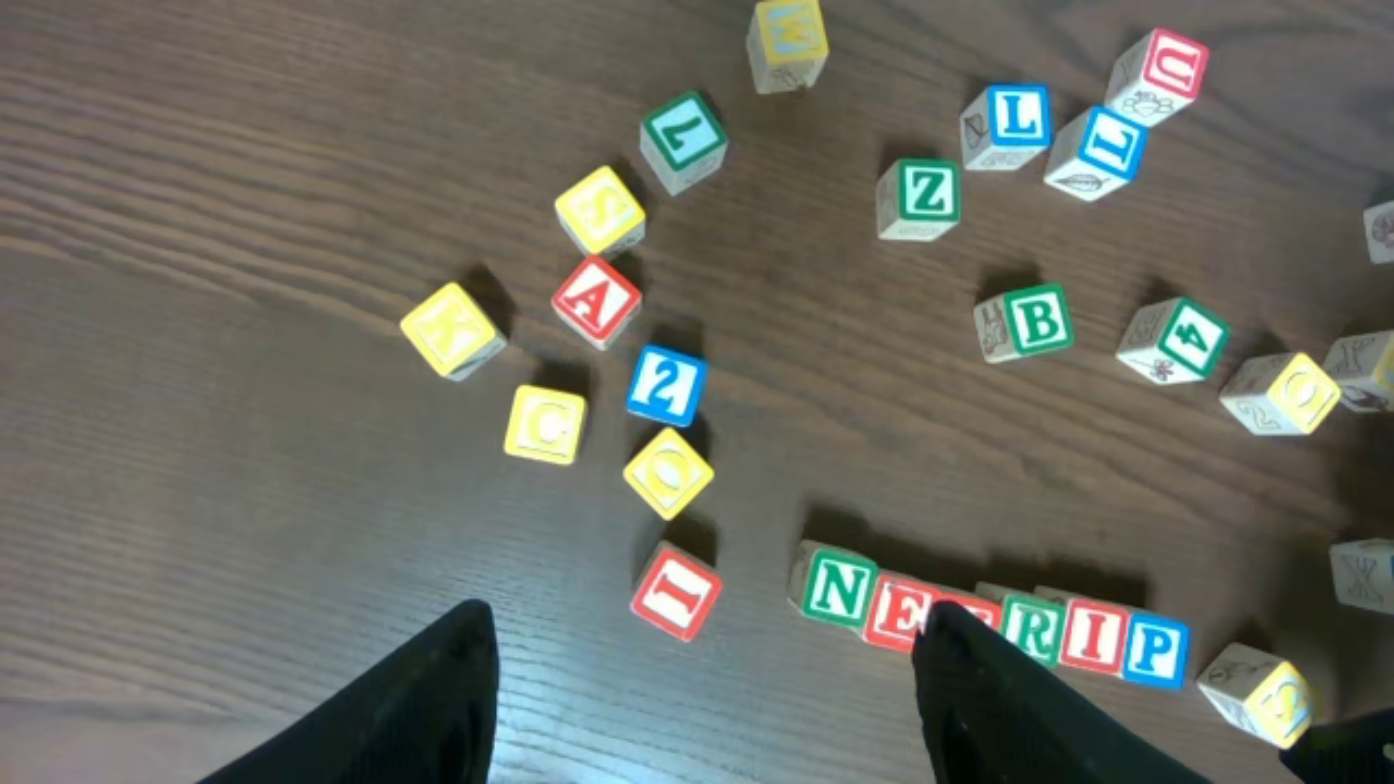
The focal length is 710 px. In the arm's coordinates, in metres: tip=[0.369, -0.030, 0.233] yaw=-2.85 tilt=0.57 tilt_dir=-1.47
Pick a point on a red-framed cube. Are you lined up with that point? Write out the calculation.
Red-framed cube: at (597, 301)
Going straight down, the gripper lands at: (639, 516)
Gap right in the image ~ -0.021 m
Gap up in the image ~ 0.095 m
Image right, in the arm's axes = (cos(yaw), sin(yaw)) = (cos(-2.85), sin(-2.85)) = (-0.958, -0.287)
Image up, in the arm's axes = (-sin(yaw), cos(yaw)) = (0.287, -0.958)
Move = gap right * image right + gap up * image up = -0.021 * (-0.958, -0.287) + 0.095 * (0.287, -0.958) = (0.047, -0.085) m
Target = tip + move = (0.369, -0.030) + (0.047, -0.085) = (0.416, -0.115) m
Length of the move = sqrt(0.047**2 + (-0.085)**2) = 0.097 m
Lined up (within 0.02 m)? 0.097 >= 0.02, so no
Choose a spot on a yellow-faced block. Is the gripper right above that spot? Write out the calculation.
Yellow-faced block: at (669, 475)
Going straight down, the gripper lands at: (639, 516)
Gap right in the image ~ 0.011 m
Gap up in the image ~ 0.020 m
Image right, in the arm's axes = (cos(yaw), sin(yaw)) = (cos(-2.85), sin(-2.85)) = (-0.958, -0.287)
Image up, in the arm's axes = (-sin(yaw), cos(yaw)) = (0.287, -0.958)
Move = gap right * image right + gap up * image up = 0.011 * (-0.958, -0.287) + 0.020 * (0.287, -0.958) = (-0.005, -0.022) m
Target = tip + move = (0.369, -0.030) + (-0.005, -0.022) = (0.364, -0.052) m
Length of the move = sqrt((-0.005)**2 + (-0.022)**2) = 0.023 m
Lined up (within 0.02 m)? 0.023 >= 0.02, so no
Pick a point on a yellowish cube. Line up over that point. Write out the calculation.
Yellowish cube: at (451, 334)
Going straight down, the gripper lands at: (639, 516)
Gap right in the image ~ -0.083 m
Gap up in the image ~ 0.079 m
Image right, in the arm's axes = (cos(yaw), sin(yaw)) = (cos(-2.85), sin(-2.85)) = (-0.958, -0.287)
Image up, in the arm's axes = (-sin(yaw), cos(yaw)) = (0.287, -0.958)
Move = gap right * image right + gap up * image up = -0.083 * (-0.958, -0.287) + 0.079 * (0.287, -0.958) = (0.102, -0.052) m
Target = tip + move = (0.369, -0.030) + (0.102, -0.052) = (0.471, -0.082) m
Length of the move = sqrt(0.102**2 + (-0.052)**2) = 0.114 m
Lined up before moving (within 0.02 m)? 0.114 >= 0.02, so no
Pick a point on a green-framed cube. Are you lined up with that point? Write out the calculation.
Green-framed cube: at (680, 131)
Going straight down, the gripper lands at: (639, 516)
Gap right in the image ~ 0.014 m
Gap up in the image ~ 0.173 m
Image right, in the arm's axes = (cos(yaw), sin(yaw)) = (cos(-2.85), sin(-2.85)) = (-0.958, -0.287)
Image up, in the arm's axes = (-sin(yaw), cos(yaw)) = (0.287, -0.958)
Move = gap right * image right + gap up * image up = 0.014 * (-0.958, -0.287) + 0.173 * (0.287, -0.958) = (0.036, -0.170) m
Target = tip + move = (0.369, -0.030) + (0.036, -0.170) = (0.405, -0.200) m
Length of the move = sqrt(0.036**2 + (-0.170)**2) = 0.174 m
Lined up (within 0.02 m)? 0.174 >= 0.02, so no
